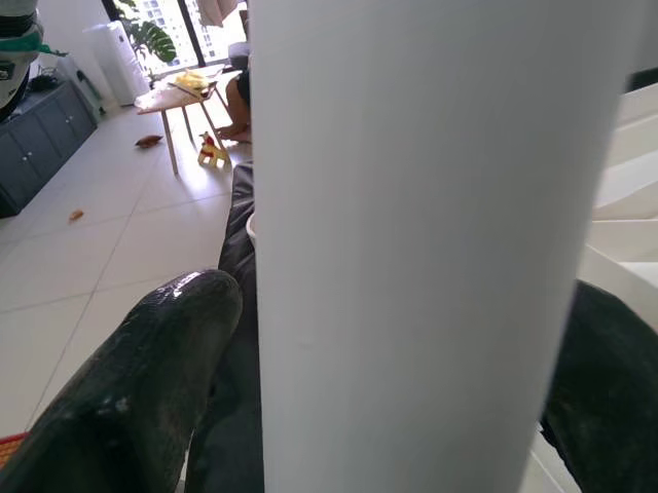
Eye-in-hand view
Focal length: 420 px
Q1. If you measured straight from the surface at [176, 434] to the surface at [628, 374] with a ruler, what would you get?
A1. Approx. 7.0 centimetres.

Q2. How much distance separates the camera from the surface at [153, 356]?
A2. Approx. 6.4 centimetres.

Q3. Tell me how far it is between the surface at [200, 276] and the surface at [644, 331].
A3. Approx. 8.3 centimetres.

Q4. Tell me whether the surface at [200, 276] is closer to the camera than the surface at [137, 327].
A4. Nope.

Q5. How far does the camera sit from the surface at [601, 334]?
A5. Approx. 6.5 centimetres.

